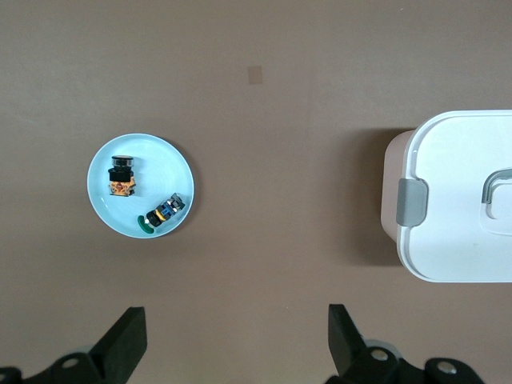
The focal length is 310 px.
does the orange switch @ (122, 178) fall within 190 millimeters of gripper tips
Answer:
no
Tell me whether the jaws would still fall short of the blue plate @ (150, 186) once pushed 230 millimeters along their axis.
Answer:
yes
How far vertically does the blue plate @ (150, 186) sit from the gripper's forward line, in the gripper's own frame?
Answer:
45 millimeters up
Tell me the sideways offset of the blue plate @ (150, 186) relative to the end effector.
Answer:
182 millimeters left
